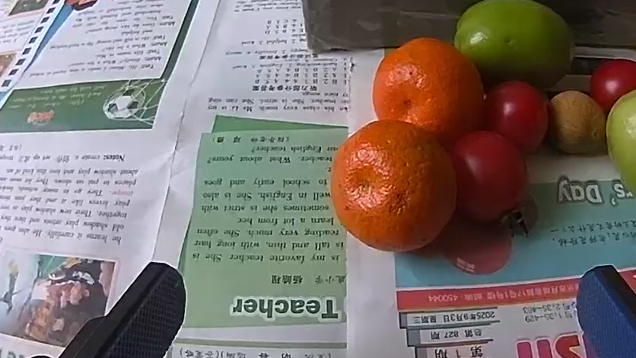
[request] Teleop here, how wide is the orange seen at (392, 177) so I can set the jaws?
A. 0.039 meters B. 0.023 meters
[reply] A
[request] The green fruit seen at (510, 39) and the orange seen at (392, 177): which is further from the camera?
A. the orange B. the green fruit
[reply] B
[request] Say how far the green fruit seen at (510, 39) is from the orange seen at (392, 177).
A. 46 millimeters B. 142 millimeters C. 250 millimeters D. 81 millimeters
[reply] D
